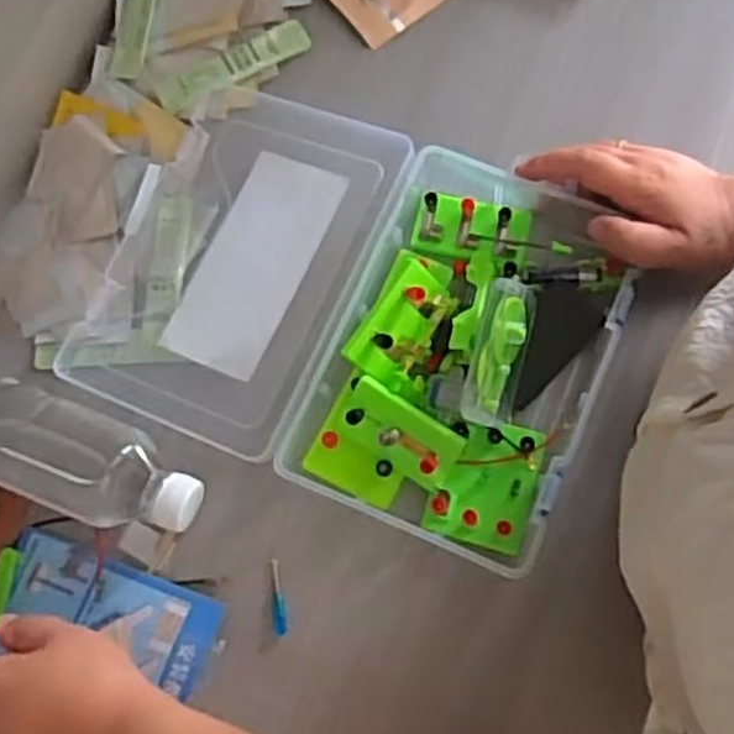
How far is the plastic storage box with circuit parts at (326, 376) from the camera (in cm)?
56.8
